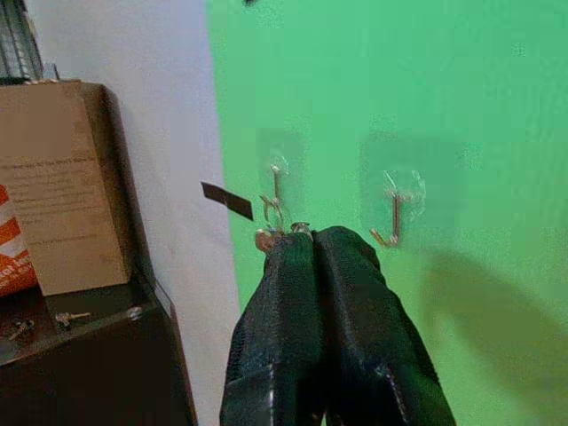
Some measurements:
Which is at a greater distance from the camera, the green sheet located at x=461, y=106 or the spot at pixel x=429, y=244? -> The spot at pixel x=429, y=244, I'd say.
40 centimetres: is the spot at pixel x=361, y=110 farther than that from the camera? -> no
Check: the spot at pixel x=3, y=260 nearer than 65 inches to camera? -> yes
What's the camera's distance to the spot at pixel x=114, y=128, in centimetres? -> It's roughly 71.2 centimetres from the lens.
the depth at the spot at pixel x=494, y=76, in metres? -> Around 0.114 metres.
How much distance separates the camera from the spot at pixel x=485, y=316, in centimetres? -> It's roughly 13.6 centimetres from the lens.
